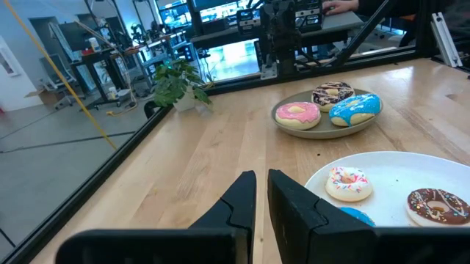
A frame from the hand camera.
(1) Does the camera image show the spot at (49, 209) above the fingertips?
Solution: No.
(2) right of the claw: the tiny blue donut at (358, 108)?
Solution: Yes.
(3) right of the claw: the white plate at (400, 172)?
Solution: Yes.
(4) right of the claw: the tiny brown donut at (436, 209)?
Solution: Yes.
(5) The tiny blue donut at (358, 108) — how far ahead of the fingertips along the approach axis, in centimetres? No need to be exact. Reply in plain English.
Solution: The gripper's remaining advance to be level with the tiny blue donut at (358, 108) is 29 centimetres.
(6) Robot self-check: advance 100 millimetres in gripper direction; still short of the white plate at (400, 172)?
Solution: Yes.
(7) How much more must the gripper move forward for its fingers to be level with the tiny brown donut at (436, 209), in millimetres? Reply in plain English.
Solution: Along where the gripper points, the separation between its tips and the tiny brown donut at (436, 209) is 97 millimetres.
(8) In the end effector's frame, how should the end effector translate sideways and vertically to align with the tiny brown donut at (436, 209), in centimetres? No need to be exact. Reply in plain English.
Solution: Aligning the claw with the tiny brown donut at (436, 209) in gripper coordinates takes 19 centimetres right and 9 centimetres down.
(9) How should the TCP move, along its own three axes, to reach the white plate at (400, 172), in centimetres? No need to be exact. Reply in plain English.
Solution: The fingertips will meet the white plate at (400, 172) after a gripper-frame move of 20 centimetres right, 9 centimetres down and 17 centimetres forward.
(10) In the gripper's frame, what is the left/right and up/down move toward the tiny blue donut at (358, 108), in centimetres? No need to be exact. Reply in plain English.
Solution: The sideways and vertical offset from the gripper's axis to the tiny blue donut at (358, 108) is 19 centimetres right and 4 centimetres down.
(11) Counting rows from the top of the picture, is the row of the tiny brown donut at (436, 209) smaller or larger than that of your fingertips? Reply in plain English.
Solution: The row number is larger for the tiny brown donut at (436, 209).
